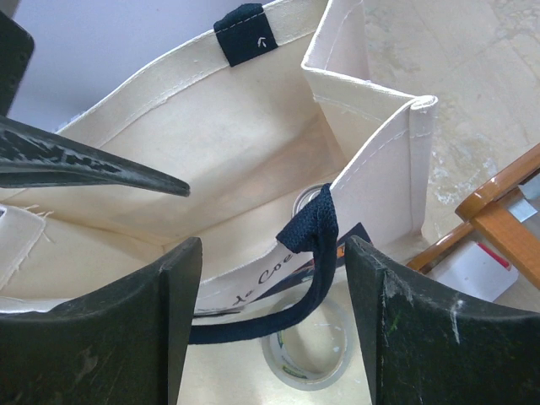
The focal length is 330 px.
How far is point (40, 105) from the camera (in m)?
0.568
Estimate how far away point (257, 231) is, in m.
0.436
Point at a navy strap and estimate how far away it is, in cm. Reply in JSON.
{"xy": [312, 229], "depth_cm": 14.5}
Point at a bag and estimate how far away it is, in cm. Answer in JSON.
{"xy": [265, 110], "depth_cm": 29.1}
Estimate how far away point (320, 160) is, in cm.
39.9
